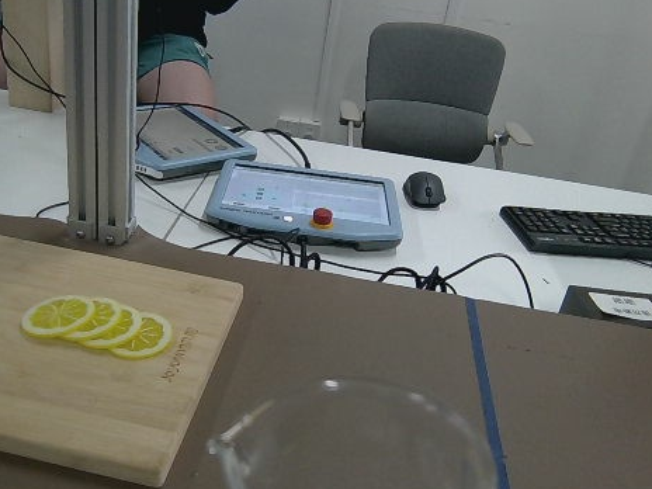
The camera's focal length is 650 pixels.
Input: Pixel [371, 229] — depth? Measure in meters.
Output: 0.975
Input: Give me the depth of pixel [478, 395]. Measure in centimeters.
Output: 57.2
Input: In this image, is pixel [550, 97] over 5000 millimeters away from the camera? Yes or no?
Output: no
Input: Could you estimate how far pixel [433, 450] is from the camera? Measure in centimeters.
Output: 13.9
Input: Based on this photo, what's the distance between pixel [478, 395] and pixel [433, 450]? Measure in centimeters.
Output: 45.5
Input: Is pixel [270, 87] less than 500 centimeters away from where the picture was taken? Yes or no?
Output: yes
